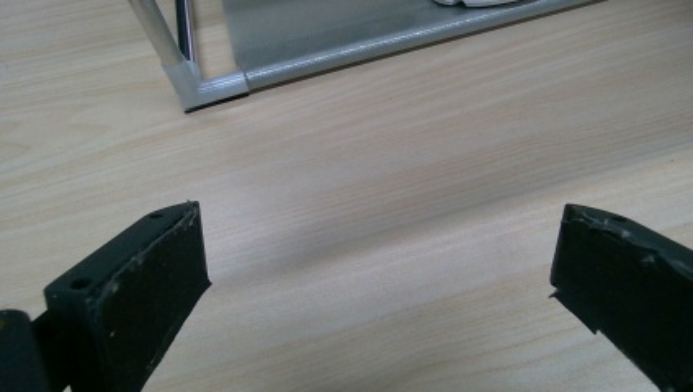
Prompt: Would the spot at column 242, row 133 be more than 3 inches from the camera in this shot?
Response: Yes.

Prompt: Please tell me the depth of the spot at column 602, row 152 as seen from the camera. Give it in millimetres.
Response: 157

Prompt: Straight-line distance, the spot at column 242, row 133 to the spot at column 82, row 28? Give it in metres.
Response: 0.157

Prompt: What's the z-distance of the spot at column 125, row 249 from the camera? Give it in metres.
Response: 0.067

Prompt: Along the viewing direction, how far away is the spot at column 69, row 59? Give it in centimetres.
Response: 21.7

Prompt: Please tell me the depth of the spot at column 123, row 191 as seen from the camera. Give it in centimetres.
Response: 16.4

